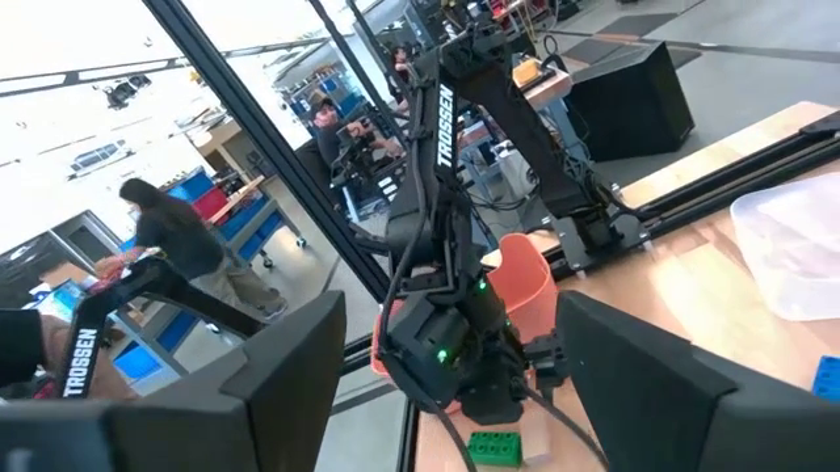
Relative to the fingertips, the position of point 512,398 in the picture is lower.
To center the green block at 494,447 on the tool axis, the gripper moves 7.6 centimeters to the right and 34.4 centimeters down.
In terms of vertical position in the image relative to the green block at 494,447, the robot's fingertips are further up.
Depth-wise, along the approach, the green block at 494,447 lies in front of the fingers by 27.2 centimeters.
